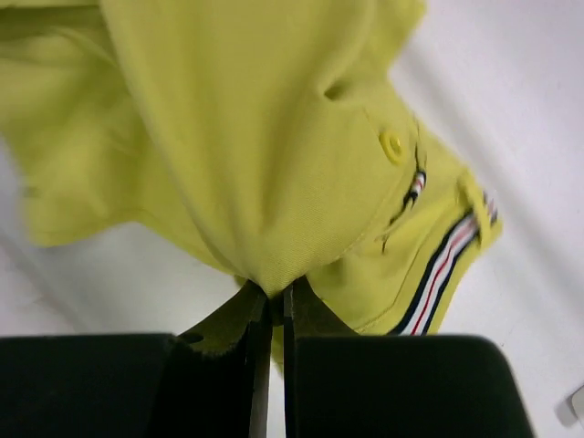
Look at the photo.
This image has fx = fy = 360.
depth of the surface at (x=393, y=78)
about 384 mm
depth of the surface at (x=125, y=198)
about 315 mm
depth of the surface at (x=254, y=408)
about 65 mm
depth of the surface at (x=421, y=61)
about 390 mm
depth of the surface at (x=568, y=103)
about 418 mm
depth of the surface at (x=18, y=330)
about 321 mm
